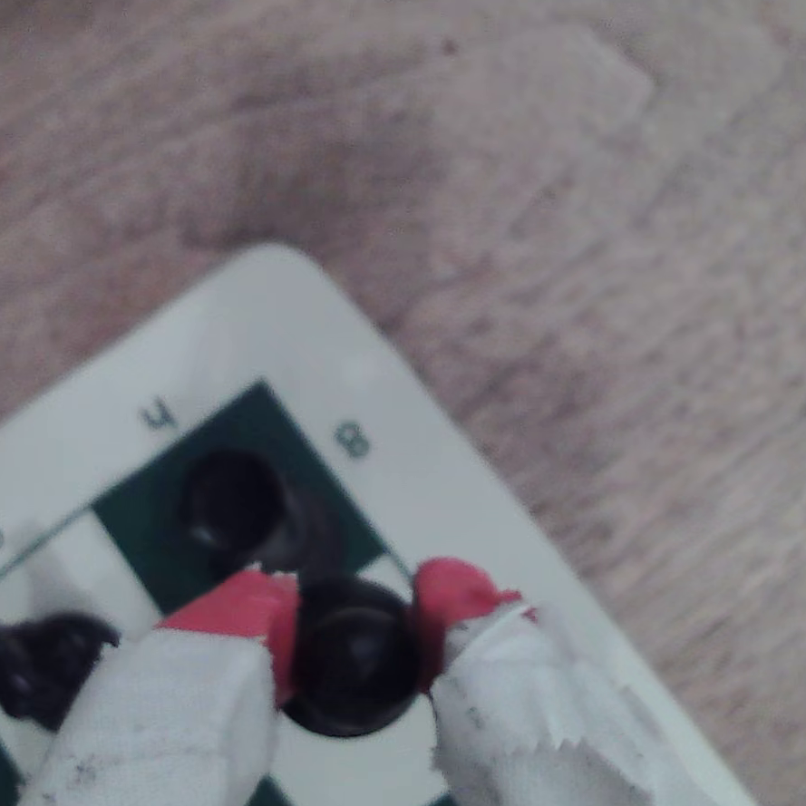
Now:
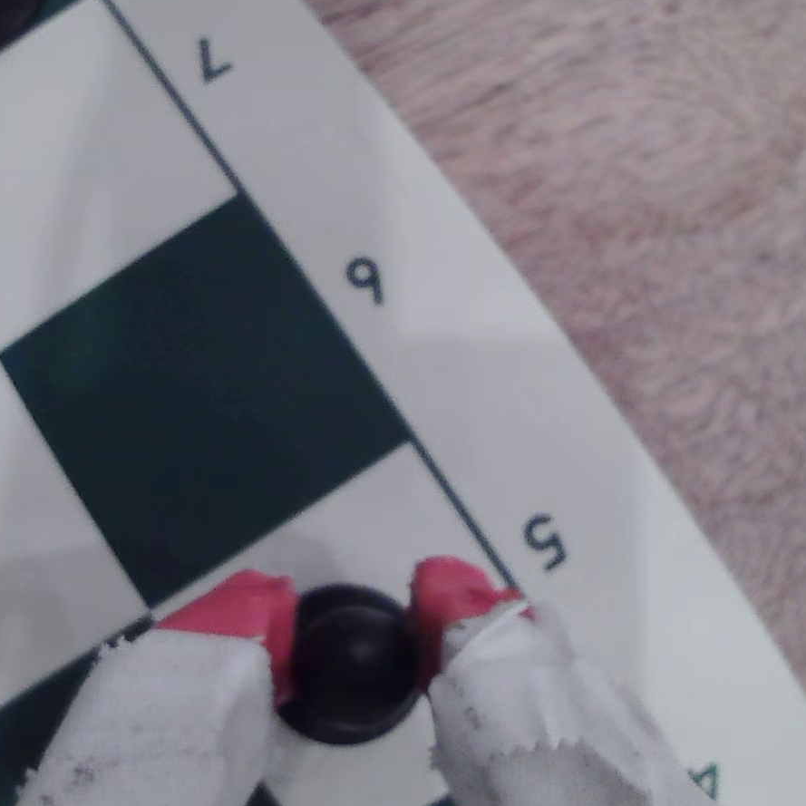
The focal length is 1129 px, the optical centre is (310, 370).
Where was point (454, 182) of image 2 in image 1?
[686, 707]
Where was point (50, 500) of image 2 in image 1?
out of view
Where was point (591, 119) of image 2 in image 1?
[787, 638]
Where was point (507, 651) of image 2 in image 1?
on the gripper
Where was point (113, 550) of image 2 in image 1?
out of view
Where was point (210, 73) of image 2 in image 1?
hidden
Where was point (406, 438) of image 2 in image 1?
out of view
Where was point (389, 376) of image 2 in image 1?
out of view
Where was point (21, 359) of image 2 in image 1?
out of view
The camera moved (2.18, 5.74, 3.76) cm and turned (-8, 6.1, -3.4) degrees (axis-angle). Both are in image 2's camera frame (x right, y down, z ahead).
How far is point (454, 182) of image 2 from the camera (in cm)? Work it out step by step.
In image 1: (686, 707)
Lens distortion: too large to triangulate
Depth by eye ≈ 13.9 cm
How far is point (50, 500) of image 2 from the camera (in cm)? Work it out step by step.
In image 1: out of view, so can't triangulate
Depth by eye ≈ 13.2 cm
